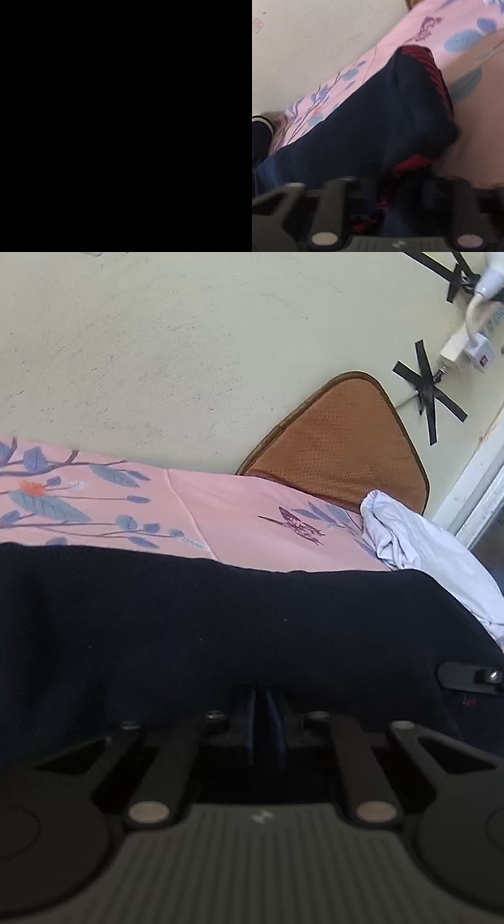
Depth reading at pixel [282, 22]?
44.2 cm
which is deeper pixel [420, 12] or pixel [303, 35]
pixel [303, 35]
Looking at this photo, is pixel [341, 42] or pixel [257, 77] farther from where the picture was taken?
pixel [257, 77]
